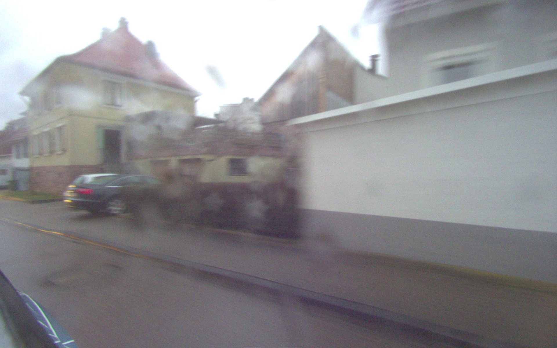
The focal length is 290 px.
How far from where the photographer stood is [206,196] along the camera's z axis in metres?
6.84

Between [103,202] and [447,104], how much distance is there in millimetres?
10076

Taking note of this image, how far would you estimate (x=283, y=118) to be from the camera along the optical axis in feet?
74.2

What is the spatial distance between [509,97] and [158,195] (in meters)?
7.79

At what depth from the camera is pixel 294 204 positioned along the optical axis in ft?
17.7

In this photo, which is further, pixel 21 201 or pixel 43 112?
pixel 43 112

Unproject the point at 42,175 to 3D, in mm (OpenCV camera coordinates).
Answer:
(-16493, 159, 20641)

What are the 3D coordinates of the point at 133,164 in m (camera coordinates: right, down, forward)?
(-8.72, -0.50, 18.00)

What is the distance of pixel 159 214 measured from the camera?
8236 millimetres

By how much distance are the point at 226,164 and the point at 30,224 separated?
7.10 meters

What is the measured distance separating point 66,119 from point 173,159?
7.53m

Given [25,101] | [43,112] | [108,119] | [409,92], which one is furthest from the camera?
[25,101]

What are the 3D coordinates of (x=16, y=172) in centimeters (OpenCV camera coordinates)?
(-2405, -1, 2703)

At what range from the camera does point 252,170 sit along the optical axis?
14554mm

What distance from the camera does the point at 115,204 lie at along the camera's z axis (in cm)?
995

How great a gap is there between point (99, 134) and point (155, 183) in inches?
482

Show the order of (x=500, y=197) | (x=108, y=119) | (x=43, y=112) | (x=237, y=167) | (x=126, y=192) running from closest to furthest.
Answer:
(x=500, y=197) → (x=126, y=192) → (x=237, y=167) → (x=108, y=119) → (x=43, y=112)

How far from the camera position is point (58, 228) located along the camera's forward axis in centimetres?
768

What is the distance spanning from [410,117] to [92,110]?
733 inches

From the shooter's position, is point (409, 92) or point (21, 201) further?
point (21, 201)

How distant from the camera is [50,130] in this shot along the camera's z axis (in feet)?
62.2

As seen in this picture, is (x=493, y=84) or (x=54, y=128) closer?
(x=493, y=84)

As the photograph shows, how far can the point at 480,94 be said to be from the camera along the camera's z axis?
3631mm
